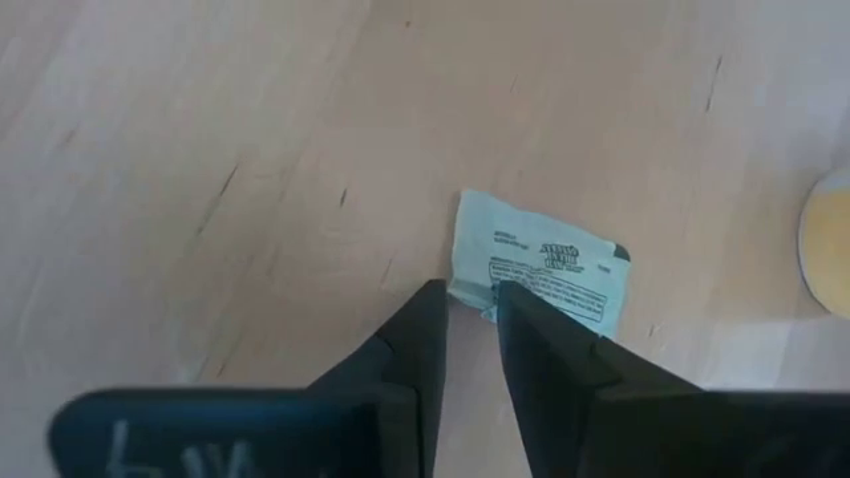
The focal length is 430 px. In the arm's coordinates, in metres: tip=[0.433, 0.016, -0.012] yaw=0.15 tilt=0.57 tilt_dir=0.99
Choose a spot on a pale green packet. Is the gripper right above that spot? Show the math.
Pale green packet: pixel (518, 246)
Where the gripper would land: (467, 311)
Gap right in the picture ≈ 0.009 m
Gap up in the picture ≈ 0.017 m
Picture right, in the arm's axes = (cos(yaw), sin(yaw)) = (cos(0.15), sin(0.15)) = (0.989, 0.149)
Picture up, in the arm's axes = (-sin(yaw), cos(yaw)) = (-0.149, 0.989)
Move = gap right * picture right + gap up * picture up = 0.009 * (0.989, 0.149) + 0.017 * (-0.149, 0.989) = (0.006, 0.018) m
Target = tip + move = (0.433, 0.016) + (0.006, 0.018) = (0.439, 0.034) m
Distance to move = sqrt(0.006^2 + 0.018^2) = 0.019 m
Lined up (within 0.02 m)? 0.019 < 0.02, so yes
